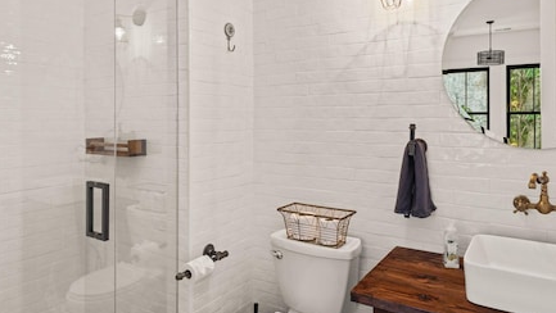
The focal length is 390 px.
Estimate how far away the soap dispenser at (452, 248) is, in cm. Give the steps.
Edge pixels: (451, 223), (451, 268)
True size ≈ 19.3 cm
Apparent size = 268 - 223 = 45 px
Depth = focal length × true size / apparent size = 390 × 19.3 / 45 = 167.3 cm
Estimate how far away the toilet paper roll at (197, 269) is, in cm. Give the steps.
Edge pixels: (189, 278), (215, 265)
True size ≈ 13.9 cm
Apparent size = √((215 - 189)² + (278 - 265)²) = 29 px
Depth = focal length × true size / apparent size = 390 × 13.9 / 29 = 186.9 cm
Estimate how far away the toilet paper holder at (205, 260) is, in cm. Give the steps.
Edge pixels: (175, 280), (214, 245)
True size ≈ 26.3 cm
Apparent size = √((214 - 175)² + (280 - 245)²) = 52 px
Depth = focal length × true size / apparent size = 390 × 26.3 / 52 = 197.2 cm
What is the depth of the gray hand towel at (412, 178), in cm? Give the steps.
Edge pixels: (423, 139), (411, 216)
True size ≈ 36.2 cm
Apparent size = √((423 - 411)² + (216 - 139)²) = 78 px
Depth = focal length × true size / apparent size = 390 × 36.2 / 78 = 181.0 cm
